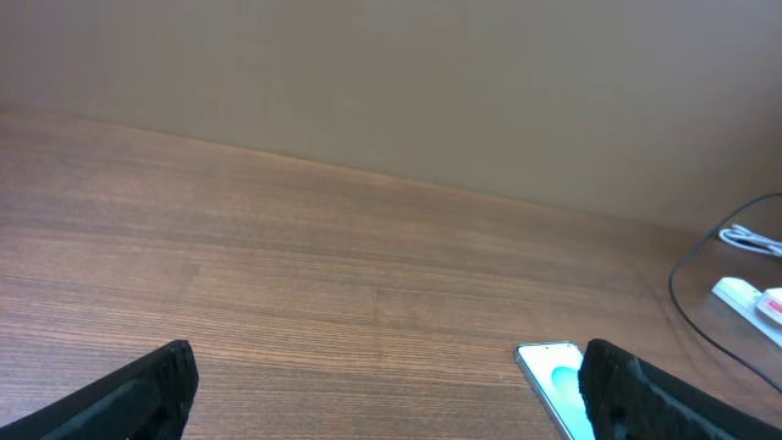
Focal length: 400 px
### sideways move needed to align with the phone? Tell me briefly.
About 5.7 inches right.

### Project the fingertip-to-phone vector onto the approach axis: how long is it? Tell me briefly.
About 7.6 inches along the axis.

